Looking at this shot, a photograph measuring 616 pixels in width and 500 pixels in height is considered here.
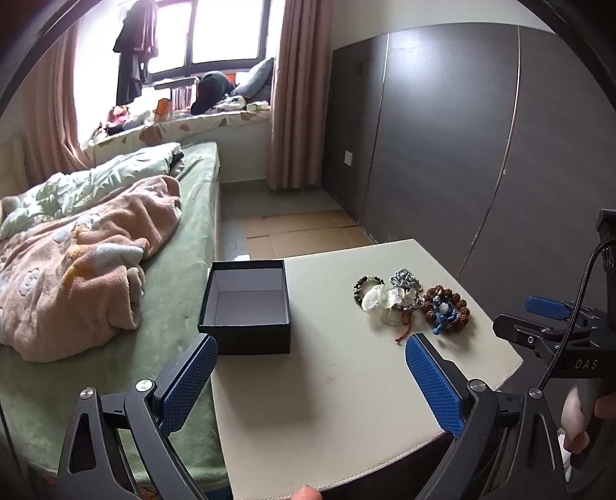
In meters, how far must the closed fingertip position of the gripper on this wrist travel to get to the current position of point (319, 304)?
0.220

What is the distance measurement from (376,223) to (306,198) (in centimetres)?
66.9

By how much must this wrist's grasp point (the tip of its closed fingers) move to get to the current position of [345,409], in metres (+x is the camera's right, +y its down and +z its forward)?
(0.039, 0.121, 0.094)

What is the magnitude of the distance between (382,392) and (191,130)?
5.905ft

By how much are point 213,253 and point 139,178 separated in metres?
0.427

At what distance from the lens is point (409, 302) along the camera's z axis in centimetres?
34.3

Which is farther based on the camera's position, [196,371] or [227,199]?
[227,199]

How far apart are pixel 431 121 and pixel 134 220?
1021 mm

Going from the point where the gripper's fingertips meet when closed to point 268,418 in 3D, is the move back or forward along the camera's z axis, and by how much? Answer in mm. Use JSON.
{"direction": "forward", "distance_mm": 80}

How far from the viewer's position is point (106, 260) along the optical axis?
27.3 cm

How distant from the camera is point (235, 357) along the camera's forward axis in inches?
10.47

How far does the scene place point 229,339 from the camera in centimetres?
24.4

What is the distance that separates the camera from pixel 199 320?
0.234m

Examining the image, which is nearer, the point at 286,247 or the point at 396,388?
the point at 396,388

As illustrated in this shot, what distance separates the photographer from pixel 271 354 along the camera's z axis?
0.275 metres

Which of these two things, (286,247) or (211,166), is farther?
(286,247)

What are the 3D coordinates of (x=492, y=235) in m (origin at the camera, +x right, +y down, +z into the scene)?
(0.580, -0.100, 0.587)

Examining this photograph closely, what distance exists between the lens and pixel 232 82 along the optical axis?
1.627 meters

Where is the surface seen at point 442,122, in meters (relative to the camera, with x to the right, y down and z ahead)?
(0.495, -0.543, 0.660)

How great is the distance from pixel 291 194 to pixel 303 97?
744mm

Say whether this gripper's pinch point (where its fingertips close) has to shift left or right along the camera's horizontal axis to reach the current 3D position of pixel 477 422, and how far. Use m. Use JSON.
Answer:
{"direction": "right", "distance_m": 0.049}

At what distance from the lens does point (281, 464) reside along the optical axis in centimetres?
17.1

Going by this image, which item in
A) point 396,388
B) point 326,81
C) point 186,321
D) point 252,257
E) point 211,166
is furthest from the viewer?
point 326,81

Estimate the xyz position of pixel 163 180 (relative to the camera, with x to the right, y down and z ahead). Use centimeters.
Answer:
(-43.2, -25.4, 56.7)

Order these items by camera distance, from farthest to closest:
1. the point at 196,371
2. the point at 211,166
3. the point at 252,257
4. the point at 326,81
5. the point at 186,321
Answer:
the point at 326,81 → the point at 252,257 → the point at 211,166 → the point at 186,321 → the point at 196,371

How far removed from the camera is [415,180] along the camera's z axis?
2.927ft

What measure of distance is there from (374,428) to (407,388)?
0.224 ft
